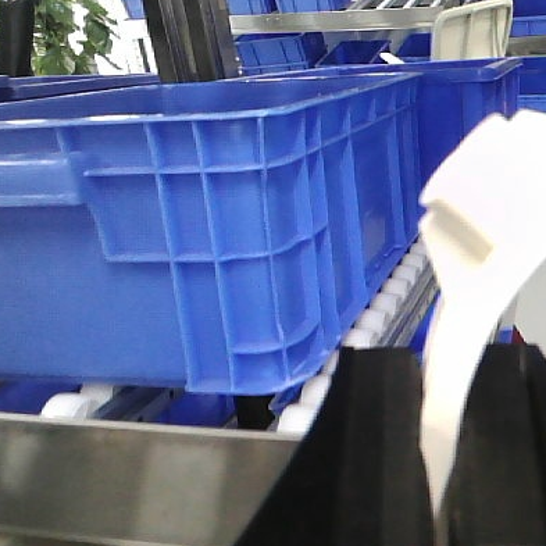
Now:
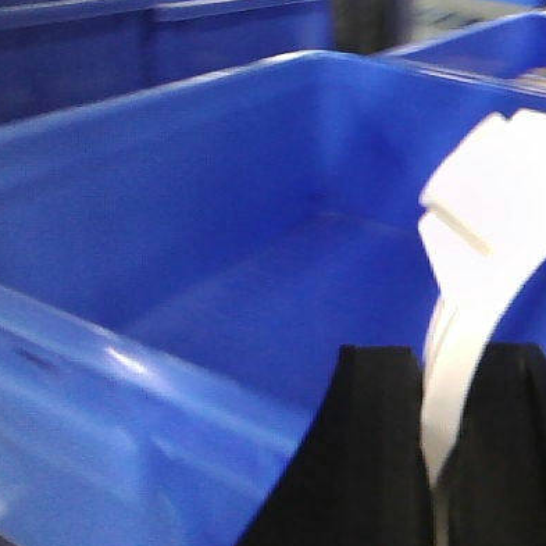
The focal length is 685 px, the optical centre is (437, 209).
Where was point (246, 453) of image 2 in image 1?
[152, 150]
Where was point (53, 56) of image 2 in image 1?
out of view
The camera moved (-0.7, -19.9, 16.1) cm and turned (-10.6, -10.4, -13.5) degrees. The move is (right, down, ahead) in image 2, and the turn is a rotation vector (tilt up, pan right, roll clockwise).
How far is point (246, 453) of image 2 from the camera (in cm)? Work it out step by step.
Same point in image 1: (152, 150)
Lens distortion: small
Without the rotation = (152, 150) rotated by (10.6, 10.4, 13.5) degrees = (315, -24)
Disparity in y = -24 − 453 = -477 px
Pixels from centre = -24 − 209 = -233 px
Depth = (focal length × move down − pixels from centre × move ahead) / disparity = (685 × (-19.9) − (-233) × 16.1) / (-477) = (-13631.5 − (-3751.3)) / (-477) = -9880.2 / (-477) = 20.7 cm
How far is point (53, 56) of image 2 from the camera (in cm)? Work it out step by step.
Same point in image 1: out of view, so can't triangulate
Depth ≈ 62.3 cm
